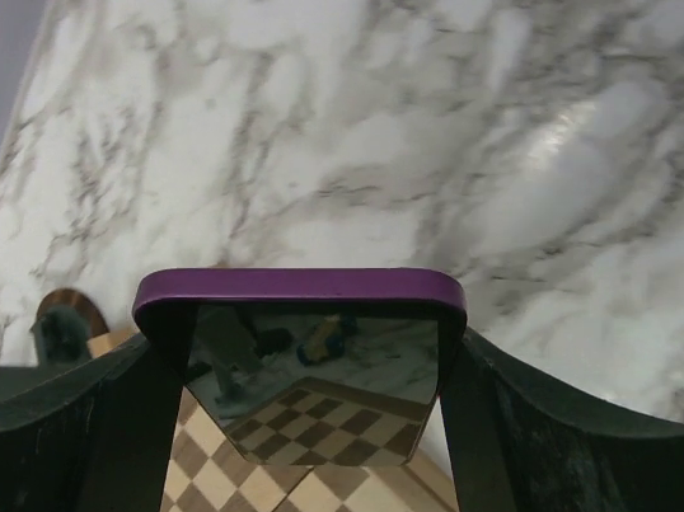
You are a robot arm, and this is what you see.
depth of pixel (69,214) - 41.8cm.
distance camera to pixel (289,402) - 14.9cm.
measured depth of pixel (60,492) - 7.7cm.
